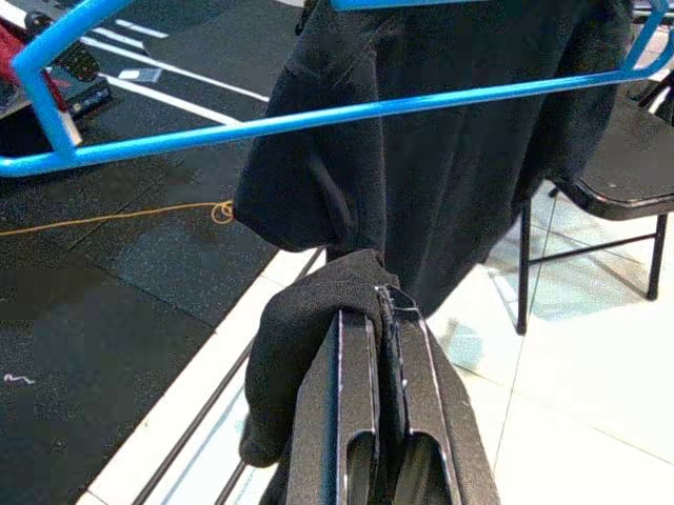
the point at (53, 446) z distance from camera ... 770 millimeters
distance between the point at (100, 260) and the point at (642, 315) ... 1408 millimeters
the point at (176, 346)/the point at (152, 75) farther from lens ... the point at (152, 75)
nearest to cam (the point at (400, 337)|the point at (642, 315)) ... the point at (400, 337)
